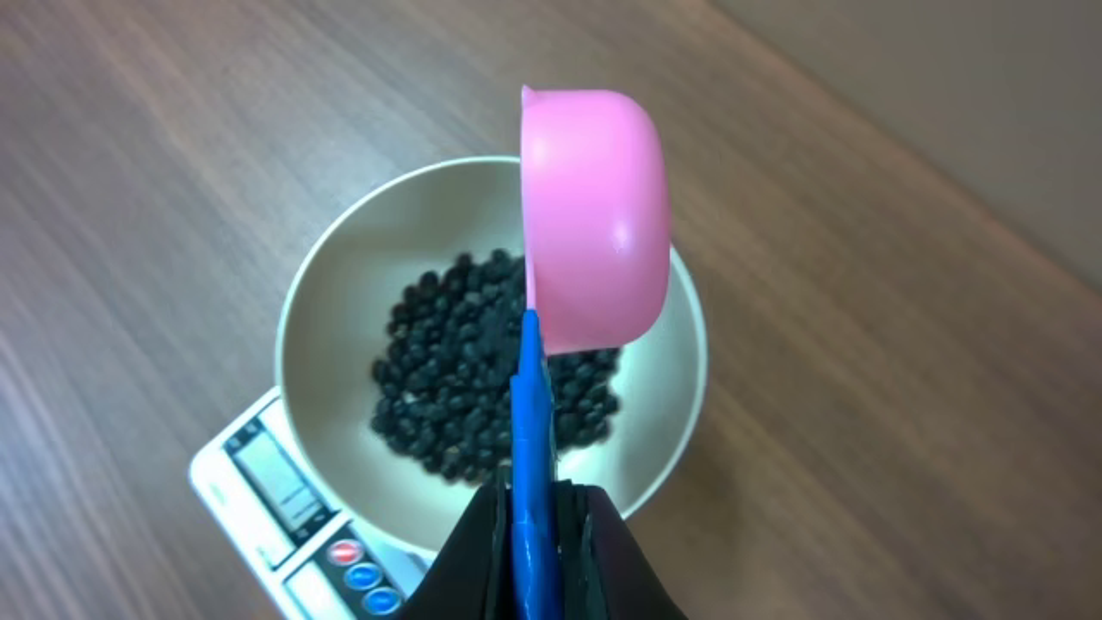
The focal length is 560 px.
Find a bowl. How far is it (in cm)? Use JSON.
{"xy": [441, 214], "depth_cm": 26.7}
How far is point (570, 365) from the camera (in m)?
0.27
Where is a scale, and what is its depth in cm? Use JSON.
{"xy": [331, 574], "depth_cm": 26.1}
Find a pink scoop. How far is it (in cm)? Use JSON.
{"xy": [594, 198], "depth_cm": 12.3}
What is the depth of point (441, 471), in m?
0.26
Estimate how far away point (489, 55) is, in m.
0.41
